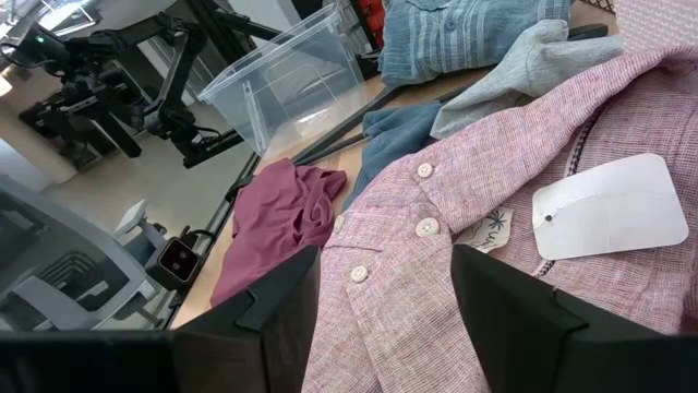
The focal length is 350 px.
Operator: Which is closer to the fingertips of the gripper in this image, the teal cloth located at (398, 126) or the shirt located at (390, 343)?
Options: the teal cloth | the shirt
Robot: the shirt
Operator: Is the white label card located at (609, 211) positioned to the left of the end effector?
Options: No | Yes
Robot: No
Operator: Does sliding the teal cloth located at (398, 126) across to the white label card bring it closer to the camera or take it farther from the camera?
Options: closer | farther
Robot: closer
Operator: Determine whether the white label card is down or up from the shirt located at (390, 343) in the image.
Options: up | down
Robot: up
